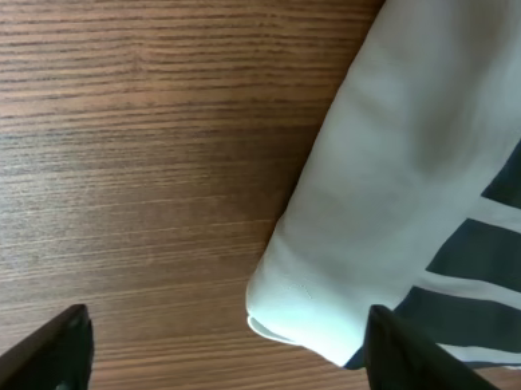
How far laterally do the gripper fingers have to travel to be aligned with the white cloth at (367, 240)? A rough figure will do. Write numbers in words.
Right forty-nine millimetres
